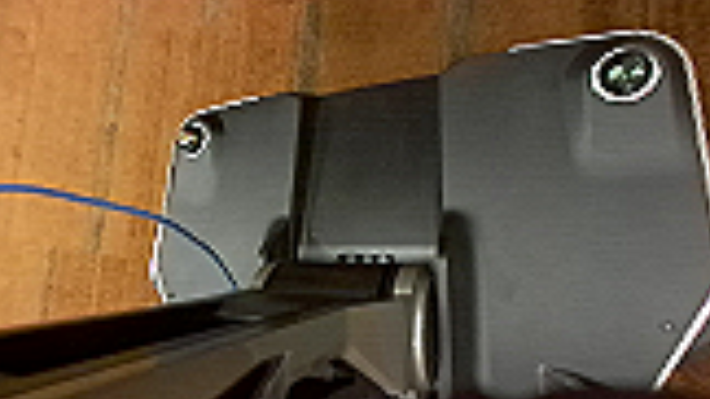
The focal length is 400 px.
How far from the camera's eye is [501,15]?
708mm

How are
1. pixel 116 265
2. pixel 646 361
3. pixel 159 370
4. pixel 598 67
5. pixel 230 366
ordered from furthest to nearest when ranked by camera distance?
pixel 116 265, pixel 598 67, pixel 646 361, pixel 230 366, pixel 159 370

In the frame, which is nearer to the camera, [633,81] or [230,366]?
[230,366]

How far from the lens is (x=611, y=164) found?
371 mm

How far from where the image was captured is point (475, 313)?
371 mm

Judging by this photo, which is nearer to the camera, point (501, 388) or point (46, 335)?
point (46, 335)

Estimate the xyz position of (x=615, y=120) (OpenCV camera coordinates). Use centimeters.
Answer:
(24.6, -7.4, 37.4)

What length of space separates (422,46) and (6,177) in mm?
1360

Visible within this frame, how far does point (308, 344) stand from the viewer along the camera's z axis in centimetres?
22.1

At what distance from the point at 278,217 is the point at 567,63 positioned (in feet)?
1.189

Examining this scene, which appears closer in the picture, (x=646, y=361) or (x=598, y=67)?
(x=646, y=361)

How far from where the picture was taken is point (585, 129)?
15.07 inches

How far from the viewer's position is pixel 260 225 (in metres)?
0.507

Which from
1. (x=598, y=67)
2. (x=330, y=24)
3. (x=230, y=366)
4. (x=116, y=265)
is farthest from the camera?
(x=116, y=265)

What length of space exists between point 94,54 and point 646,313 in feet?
4.496

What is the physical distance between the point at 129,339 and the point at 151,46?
1.049 metres

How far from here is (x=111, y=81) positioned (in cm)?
109.2

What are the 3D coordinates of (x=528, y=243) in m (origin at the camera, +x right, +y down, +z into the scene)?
(0.166, 0.042, 0.381)

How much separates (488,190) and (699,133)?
183 millimetres

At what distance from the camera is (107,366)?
14.6cm

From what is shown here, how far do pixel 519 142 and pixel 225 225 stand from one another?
37.5 centimetres

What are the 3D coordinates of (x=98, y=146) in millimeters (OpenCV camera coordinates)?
(-706, -145, 1093)

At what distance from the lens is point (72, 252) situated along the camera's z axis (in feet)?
3.627
